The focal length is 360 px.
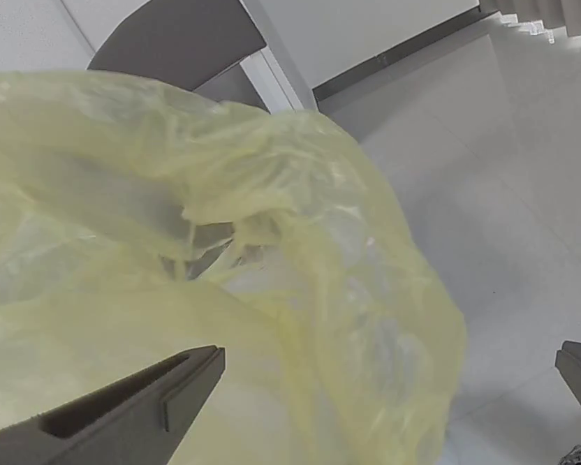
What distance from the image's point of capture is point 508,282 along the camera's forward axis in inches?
27.42

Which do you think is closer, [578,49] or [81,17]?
[578,49]

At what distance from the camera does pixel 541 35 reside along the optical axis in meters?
1.24

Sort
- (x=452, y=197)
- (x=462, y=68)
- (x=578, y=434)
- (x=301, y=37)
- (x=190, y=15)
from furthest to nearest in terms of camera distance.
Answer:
(x=301, y=37)
(x=462, y=68)
(x=452, y=197)
(x=190, y=15)
(x=578, y=434)

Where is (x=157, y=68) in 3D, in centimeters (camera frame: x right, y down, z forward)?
(-29.8, -33.4, 72.7)

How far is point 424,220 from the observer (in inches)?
38.06

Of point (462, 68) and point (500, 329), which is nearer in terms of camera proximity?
point (500, 329)

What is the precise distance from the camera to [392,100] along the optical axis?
1.55 metres

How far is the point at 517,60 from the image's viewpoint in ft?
3.99

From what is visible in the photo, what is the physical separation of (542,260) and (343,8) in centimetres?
163.3

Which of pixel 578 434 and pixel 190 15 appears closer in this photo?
pixel 578 434

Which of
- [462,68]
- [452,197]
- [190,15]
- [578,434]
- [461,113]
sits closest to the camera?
[578,434]

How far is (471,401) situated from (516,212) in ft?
1.57

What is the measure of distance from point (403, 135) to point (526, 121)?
1.568ft

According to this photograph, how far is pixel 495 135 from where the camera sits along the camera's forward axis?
1011 mm

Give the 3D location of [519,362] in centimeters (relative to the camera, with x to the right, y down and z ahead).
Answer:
(41.2, 26.2, 58.0)

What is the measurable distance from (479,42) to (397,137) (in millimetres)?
813

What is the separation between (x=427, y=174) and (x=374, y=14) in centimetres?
115.8

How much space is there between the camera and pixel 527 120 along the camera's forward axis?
961 millimetres

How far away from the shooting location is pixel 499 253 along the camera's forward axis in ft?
2.46

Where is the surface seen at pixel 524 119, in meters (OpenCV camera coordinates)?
(0.755, -0.359, 0.973)

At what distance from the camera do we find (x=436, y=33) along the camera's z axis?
1734 mm

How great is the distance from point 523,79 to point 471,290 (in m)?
0.93
